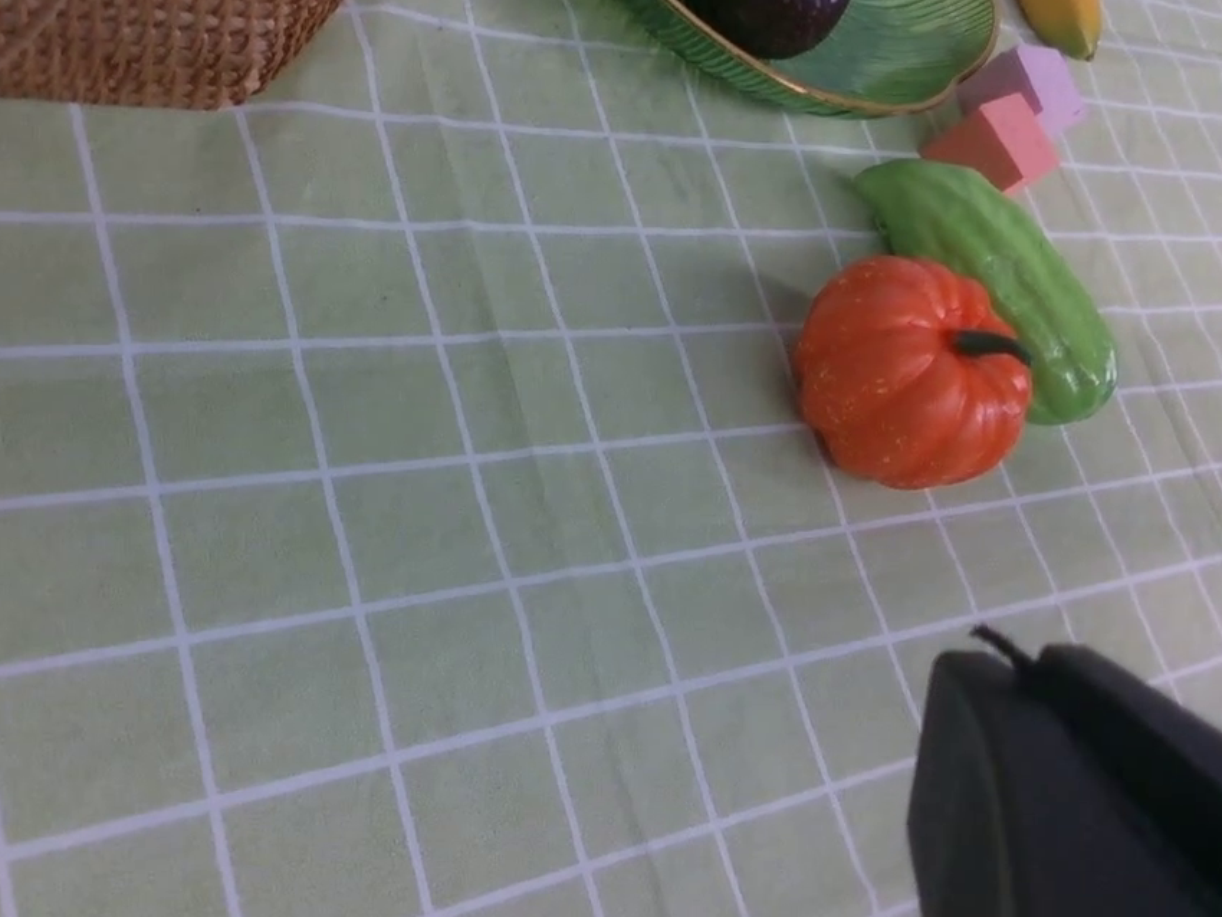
To land on the plate at (910, 42), should the gourd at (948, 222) move up or down on screen?
A. down
B. up
B
Is the width of the small orange pumpkin smaller than 3 centimeters?
A. No
B. Yes
A
The plate at (910, 42) won't move. To reach it, does the small orange pumpkin go up or down in the image?
A. down
B. up
B
